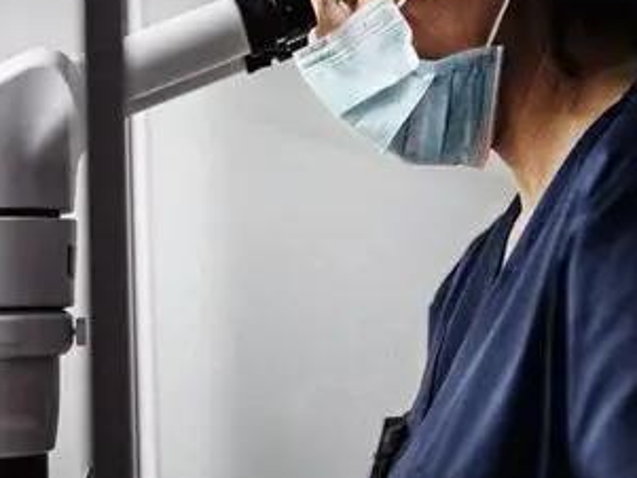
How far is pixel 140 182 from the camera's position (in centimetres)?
174

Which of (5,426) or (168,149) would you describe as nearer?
(5,426)

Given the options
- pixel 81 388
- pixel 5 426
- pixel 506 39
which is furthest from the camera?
pixel 506 39

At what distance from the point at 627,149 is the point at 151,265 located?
0.97 m

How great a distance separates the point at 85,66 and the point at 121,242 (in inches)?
2.5

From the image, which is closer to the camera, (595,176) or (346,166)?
(595,176)

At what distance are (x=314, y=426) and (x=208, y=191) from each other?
1.16 feet

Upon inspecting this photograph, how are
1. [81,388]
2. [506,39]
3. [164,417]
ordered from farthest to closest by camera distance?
1. [164,417]
2. [506,39]
3. [81,388]

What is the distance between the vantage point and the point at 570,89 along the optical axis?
1.07 meters

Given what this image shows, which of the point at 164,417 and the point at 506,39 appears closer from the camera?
the point at 506,39

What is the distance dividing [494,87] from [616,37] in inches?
4.3

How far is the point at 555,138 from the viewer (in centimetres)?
108

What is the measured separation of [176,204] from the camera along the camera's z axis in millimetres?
1780

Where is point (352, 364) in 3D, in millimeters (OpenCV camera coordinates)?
(45, 174, 1818)

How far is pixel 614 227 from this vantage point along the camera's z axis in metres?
0.87

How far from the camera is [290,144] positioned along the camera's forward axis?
71.0 inches

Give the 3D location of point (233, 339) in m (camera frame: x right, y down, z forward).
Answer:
(-0.12, 0.14, 1.79)

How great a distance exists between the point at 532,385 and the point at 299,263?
93 cm

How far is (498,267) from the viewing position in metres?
1.13

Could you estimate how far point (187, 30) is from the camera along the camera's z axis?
3.15ft

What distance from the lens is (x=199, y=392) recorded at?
1.78m

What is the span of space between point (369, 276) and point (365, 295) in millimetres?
27

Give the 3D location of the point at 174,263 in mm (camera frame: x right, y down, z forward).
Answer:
(-197, 33, 1778)
